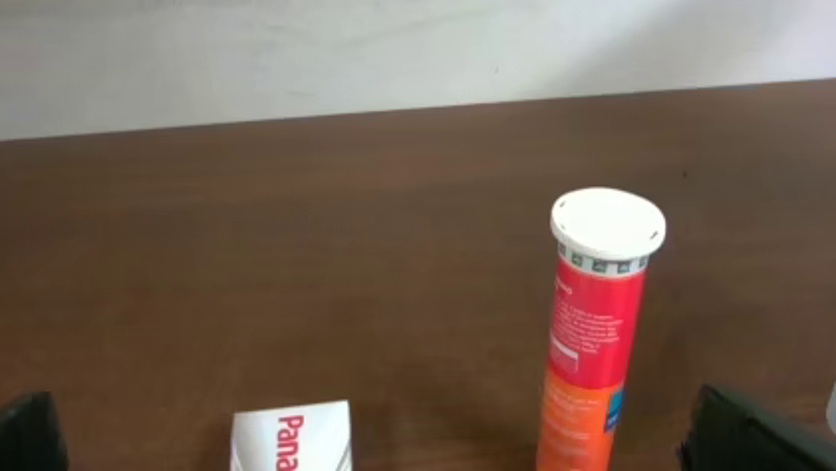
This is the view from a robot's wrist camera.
[request] quick one: does the white cap seen at (606, 223) move right or left to get to the white box seen at (292, 442)?
[reply] left
[request] To bring the white cap seen at (606, 223) over to the white box seen at (292, 442), does the robot need to move it down or up in the image?
[reply] down
[request] Will the fingertips stop short of the white box seen at (292, 442) if the gripper is pushed forward 0.075 m? Yes or no?
[reply] yes
[request] Suppose the gripper extends 0.075 m forward. Do the fingertips end up short of the point level with the white cap seen at (606, 223)? Yes or no?
[reply] yes
